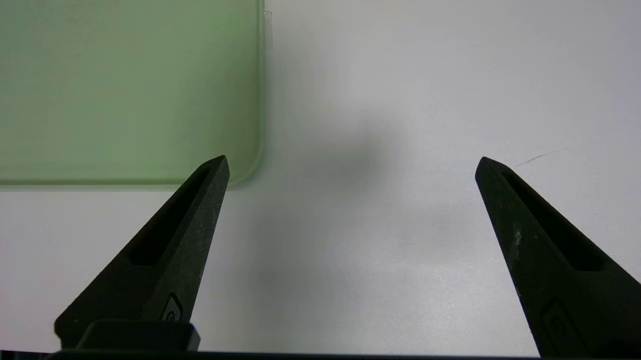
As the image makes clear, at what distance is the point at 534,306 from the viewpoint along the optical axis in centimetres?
8.2

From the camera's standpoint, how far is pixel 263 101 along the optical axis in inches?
10.05

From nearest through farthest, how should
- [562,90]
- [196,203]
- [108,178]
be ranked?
[196,203] → [562,90] → [108,178]

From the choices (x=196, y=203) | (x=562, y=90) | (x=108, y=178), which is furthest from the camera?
(x=108, y=178)

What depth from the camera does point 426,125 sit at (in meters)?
0.24

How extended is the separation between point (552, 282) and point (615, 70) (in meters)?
0.24

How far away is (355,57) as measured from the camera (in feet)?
0.82

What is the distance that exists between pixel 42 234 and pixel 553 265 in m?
0.36

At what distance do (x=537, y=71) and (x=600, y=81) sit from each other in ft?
0.14

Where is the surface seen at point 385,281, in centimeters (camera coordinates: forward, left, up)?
(24.5, -4.7, -7.5)

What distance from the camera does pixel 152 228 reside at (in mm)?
82

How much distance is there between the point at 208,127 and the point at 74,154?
0.12 metres

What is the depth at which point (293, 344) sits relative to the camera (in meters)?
0.25

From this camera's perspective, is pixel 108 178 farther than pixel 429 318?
Yes

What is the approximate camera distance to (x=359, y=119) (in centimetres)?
24.8

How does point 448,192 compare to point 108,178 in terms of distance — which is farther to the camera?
point 108,178

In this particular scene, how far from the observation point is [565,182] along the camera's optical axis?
0.23m

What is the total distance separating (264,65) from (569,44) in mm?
225

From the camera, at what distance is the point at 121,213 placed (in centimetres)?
27.0

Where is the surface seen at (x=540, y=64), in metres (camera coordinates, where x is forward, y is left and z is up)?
(0.234, -0.157, 0.086)

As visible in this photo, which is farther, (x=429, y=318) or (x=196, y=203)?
(x=429, y=318)

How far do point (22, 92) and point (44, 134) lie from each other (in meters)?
0.04

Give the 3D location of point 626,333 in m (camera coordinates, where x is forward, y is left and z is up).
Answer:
(0.061, -0.057, -0.028)
